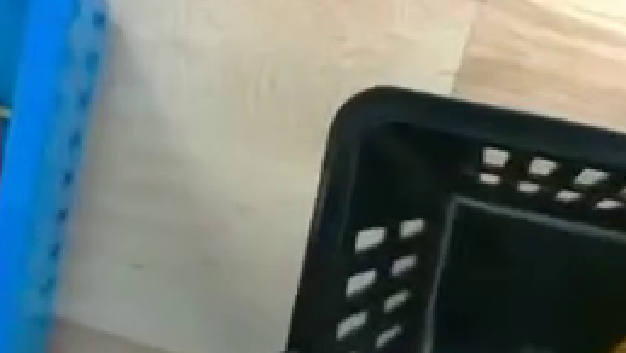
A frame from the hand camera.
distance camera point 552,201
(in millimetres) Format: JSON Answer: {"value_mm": 138}
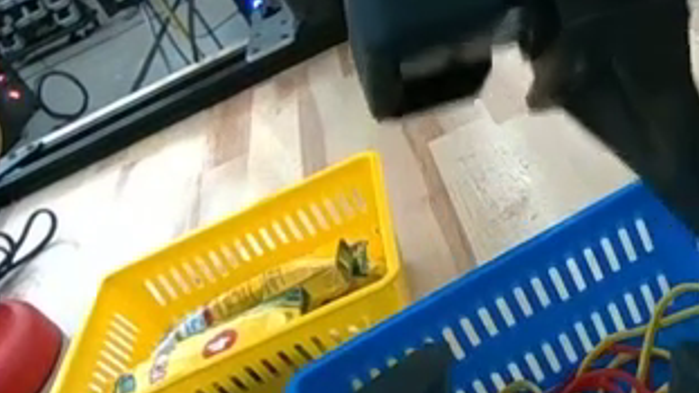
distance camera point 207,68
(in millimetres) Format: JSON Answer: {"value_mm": 778}
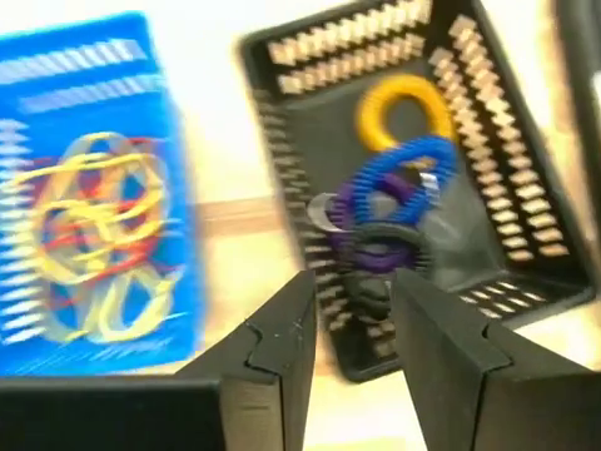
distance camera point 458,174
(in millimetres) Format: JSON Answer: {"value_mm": 219}
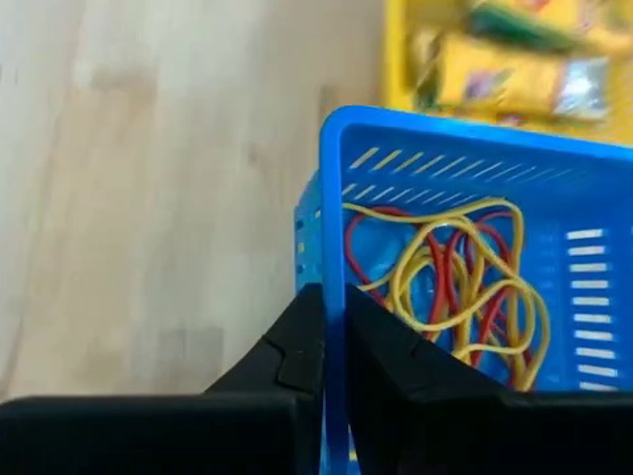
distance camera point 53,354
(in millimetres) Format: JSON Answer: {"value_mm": 183}
